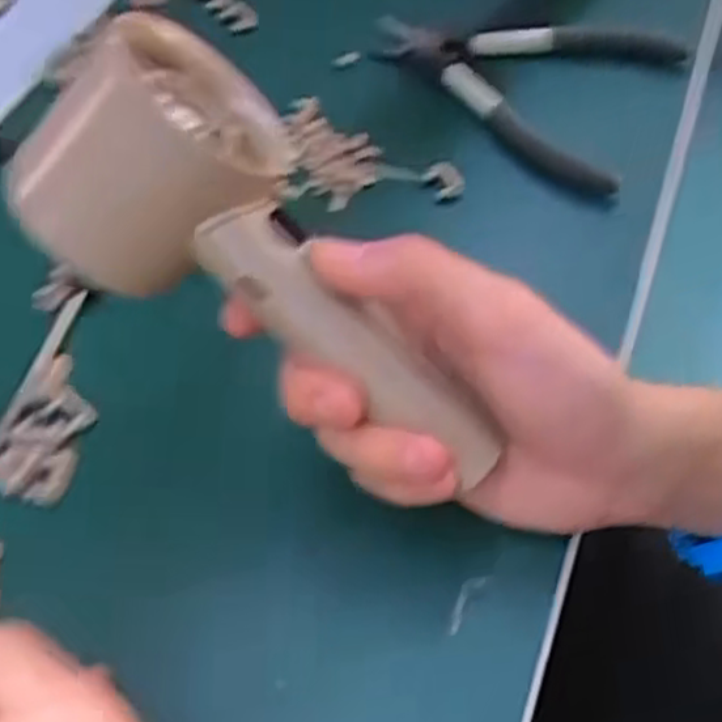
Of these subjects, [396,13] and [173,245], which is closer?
[173,245]

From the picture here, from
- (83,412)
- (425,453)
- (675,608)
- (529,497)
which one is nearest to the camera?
(425,453)

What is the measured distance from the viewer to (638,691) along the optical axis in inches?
18.23

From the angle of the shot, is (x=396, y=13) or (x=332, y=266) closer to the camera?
(x=332, y=266)

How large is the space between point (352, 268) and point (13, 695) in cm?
13.9

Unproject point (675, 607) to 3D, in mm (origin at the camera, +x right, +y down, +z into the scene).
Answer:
(159, 125, 465)

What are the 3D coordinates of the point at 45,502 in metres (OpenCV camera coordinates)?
(-0.106, 0.048, 0.330)

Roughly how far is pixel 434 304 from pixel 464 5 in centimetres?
29.6

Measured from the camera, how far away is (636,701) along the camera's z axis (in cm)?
46.3

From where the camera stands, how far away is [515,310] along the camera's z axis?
0.27m

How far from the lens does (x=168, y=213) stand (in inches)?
10.45

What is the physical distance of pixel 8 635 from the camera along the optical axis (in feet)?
0.83

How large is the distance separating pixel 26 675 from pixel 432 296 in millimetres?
144

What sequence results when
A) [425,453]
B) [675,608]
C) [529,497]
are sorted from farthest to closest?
[675,608]
[529,497]
[425,453]

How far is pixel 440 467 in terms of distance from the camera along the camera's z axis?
0.886 ft

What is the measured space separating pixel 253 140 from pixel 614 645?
317 mm

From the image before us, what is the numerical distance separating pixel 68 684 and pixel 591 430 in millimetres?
159

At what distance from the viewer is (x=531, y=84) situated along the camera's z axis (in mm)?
466

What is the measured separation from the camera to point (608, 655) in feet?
1.52

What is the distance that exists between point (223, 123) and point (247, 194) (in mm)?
30

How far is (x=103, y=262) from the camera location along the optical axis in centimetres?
27.6

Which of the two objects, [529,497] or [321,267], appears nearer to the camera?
[321,267]

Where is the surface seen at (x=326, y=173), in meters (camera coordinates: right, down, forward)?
(-0.015, -0.081, 0.418)
